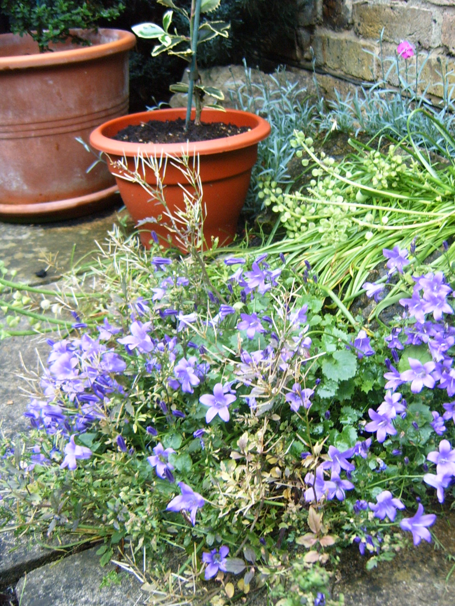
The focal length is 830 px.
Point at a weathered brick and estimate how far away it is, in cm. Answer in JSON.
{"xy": [344, 53], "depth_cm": 170.7}
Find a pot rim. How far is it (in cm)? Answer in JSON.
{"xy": [185, 147], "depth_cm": 135.3}
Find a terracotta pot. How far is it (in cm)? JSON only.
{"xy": [212, 169], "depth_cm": 140.2}
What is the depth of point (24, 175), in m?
1.67
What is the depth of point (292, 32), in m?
1.86
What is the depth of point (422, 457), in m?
0.96
